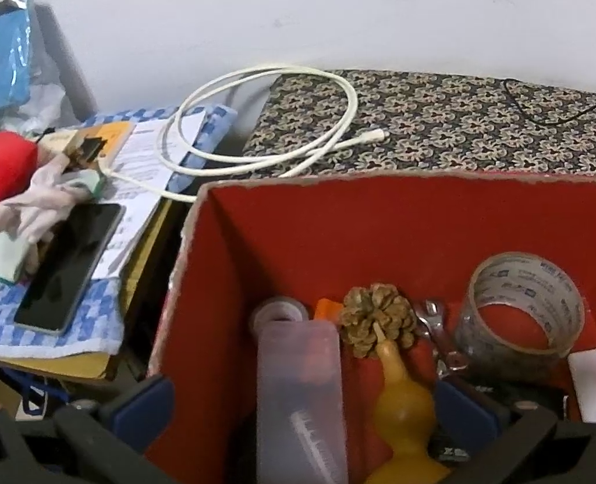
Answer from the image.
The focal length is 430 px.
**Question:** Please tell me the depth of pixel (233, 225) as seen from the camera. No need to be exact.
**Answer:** 266 mm

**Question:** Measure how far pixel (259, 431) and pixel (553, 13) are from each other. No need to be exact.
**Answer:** 611 mm

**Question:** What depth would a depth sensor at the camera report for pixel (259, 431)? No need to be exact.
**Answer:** 228 mm

